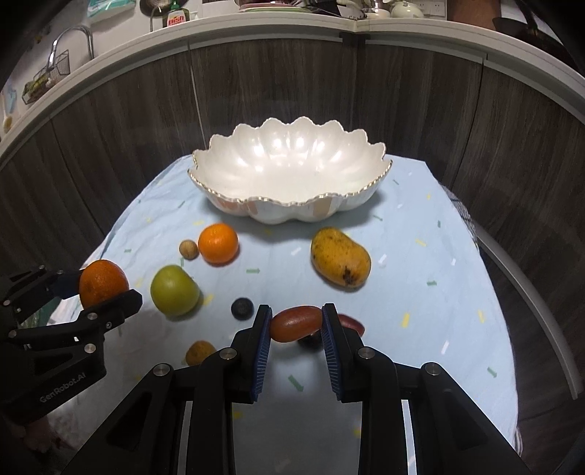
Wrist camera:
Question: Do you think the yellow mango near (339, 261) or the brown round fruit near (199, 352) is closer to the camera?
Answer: The brown round fruit, it seems.

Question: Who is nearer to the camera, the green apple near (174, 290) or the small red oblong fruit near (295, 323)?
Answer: The small red oblong fruit, it seems.

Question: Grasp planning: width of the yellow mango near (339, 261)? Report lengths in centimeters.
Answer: Approximately 4.5 centimetres.

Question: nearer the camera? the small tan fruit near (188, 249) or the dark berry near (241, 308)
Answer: That would be the dark berry.

